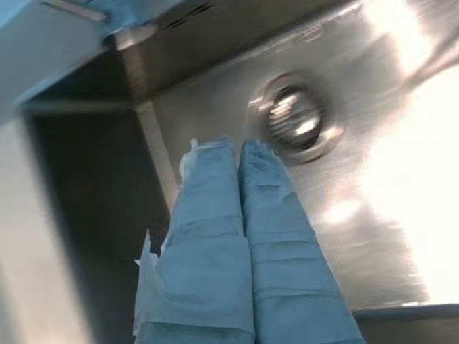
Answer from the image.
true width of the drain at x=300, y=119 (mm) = 97
